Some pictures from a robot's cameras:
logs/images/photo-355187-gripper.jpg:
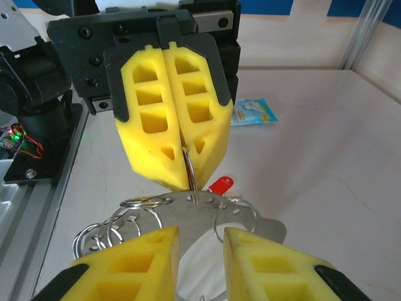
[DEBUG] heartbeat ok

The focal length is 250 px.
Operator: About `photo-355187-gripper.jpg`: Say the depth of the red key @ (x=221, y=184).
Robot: Around 35.8 centimetres.
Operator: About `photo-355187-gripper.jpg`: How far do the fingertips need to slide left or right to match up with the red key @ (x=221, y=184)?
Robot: 2.8 centimetres right.
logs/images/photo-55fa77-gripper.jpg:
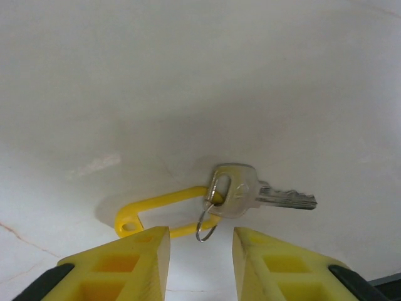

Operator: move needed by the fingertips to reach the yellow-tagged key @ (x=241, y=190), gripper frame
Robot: 1.6 centimetres right, then 1.1 centimetres up, then 1.7 centimetres forward.
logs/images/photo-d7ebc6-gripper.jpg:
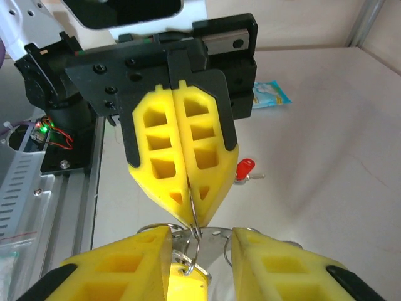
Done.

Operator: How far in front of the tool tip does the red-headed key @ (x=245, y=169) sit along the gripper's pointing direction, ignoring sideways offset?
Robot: Around 25.5 centimetres.
